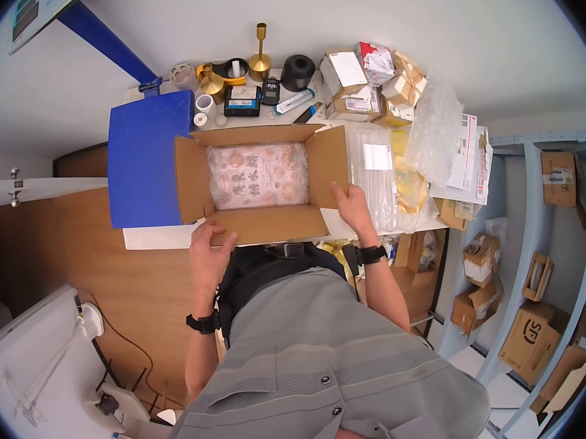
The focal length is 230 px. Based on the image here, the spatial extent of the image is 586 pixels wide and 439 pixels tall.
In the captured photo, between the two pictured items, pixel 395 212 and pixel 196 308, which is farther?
pixel 395 212

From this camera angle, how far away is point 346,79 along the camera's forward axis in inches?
19.25

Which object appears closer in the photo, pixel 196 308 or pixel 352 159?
pixel 196 308

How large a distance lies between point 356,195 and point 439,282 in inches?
69.53

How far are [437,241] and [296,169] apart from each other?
1.43m

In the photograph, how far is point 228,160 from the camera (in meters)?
0.63

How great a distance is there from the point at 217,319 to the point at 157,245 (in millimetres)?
419

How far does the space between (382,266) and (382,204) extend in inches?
10.91

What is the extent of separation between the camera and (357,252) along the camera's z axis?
46.6 centimetres

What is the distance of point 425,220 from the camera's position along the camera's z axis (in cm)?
73.0

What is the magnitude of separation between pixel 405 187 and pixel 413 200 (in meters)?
0.06

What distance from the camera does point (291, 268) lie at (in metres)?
0.47

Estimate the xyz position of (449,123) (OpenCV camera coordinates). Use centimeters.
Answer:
(52.7, -31.9, 56.6)

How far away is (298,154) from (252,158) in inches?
5.39

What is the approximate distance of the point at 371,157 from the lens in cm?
61.8

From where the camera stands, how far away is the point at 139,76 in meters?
0.46

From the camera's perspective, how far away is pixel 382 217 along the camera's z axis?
26.00 inches

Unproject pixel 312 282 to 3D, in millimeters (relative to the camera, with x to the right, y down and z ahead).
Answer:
(39, 125, 435)

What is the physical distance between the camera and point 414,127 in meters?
0.55

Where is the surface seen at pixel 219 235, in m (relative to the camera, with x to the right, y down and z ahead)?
(-0.164, 0.035, 0.482)
